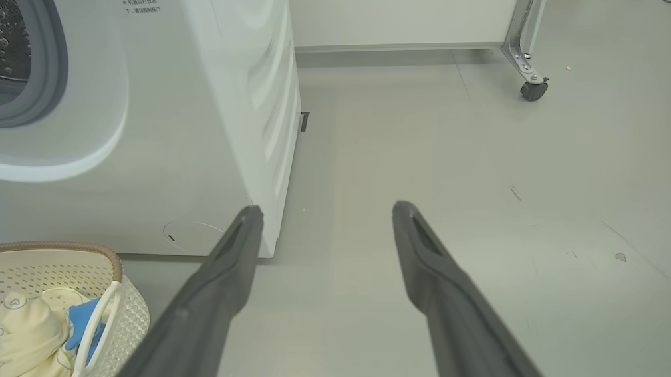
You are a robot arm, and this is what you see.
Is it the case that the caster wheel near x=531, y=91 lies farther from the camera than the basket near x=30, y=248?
Yes
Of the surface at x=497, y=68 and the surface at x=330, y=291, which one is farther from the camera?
The surface at x=497, y=68
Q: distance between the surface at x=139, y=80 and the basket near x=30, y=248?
0.351 meters
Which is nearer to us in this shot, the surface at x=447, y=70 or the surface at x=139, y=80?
The surface at x=139, y=80
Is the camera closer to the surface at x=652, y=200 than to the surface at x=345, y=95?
Yes
